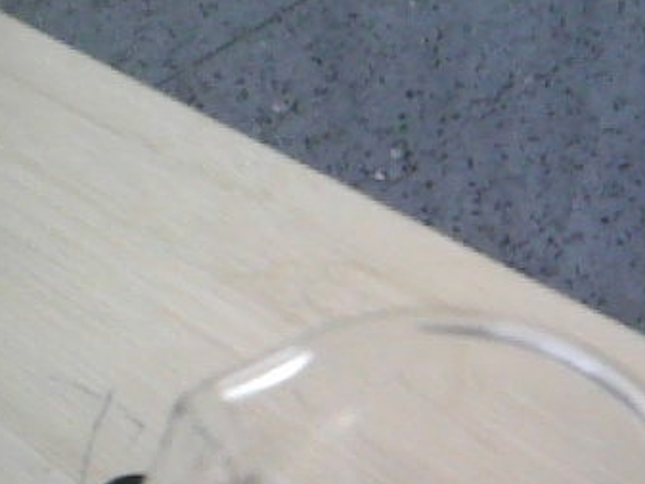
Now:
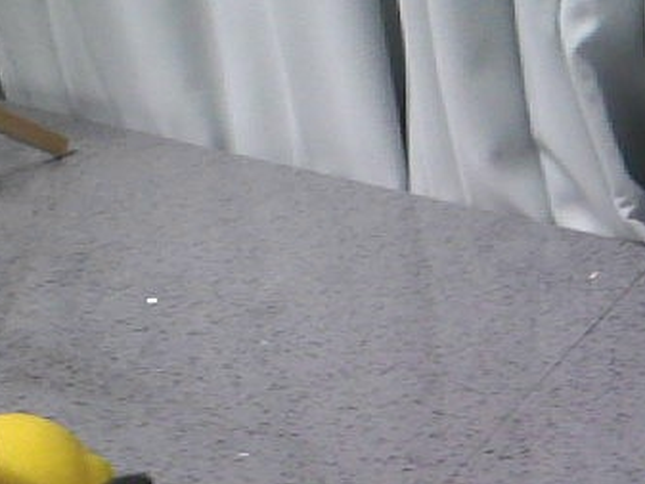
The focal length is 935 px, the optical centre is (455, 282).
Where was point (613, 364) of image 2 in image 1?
out of view
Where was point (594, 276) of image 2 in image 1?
out of view
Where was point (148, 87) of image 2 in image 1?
out of view
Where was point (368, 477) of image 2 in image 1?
out of view
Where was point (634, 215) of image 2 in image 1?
out of view
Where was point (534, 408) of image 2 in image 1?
out of view
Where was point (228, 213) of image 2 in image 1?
out of view
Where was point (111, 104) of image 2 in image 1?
out of view
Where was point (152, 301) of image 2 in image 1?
out of view
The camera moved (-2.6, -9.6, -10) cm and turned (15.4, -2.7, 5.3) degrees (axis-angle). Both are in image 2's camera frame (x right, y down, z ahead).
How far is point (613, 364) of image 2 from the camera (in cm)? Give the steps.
Match in image 1: out of view, so can't triangulate
Estimated depth ≈ 47.8 cm
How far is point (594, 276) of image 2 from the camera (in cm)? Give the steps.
Match in image 1: out of view, so can't triangulate
Estimated depth ≈ 55.4 cm
